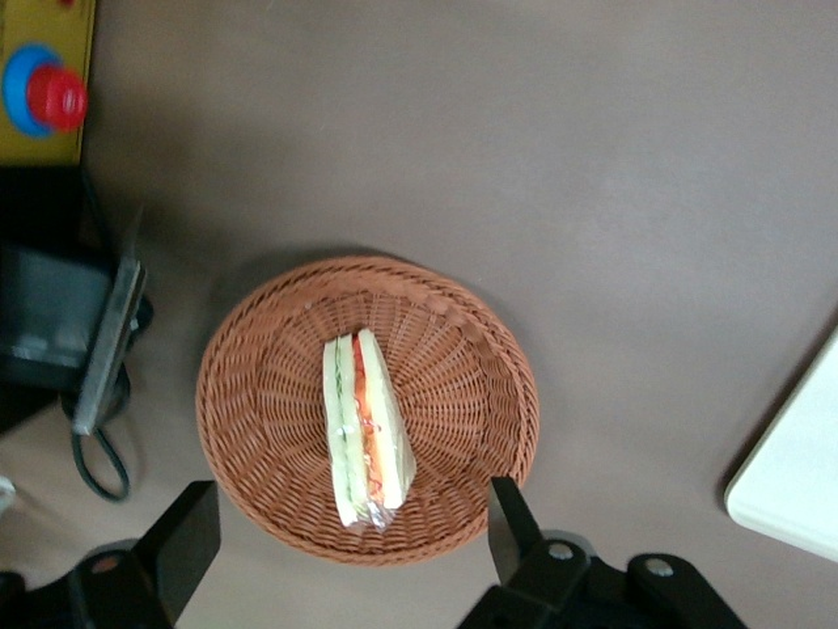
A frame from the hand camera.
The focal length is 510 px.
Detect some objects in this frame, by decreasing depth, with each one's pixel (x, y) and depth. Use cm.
- brown wicker basket: [465, 385], 46.1 cm
- wrapped sandwich: [372, 457], 38.2 cm

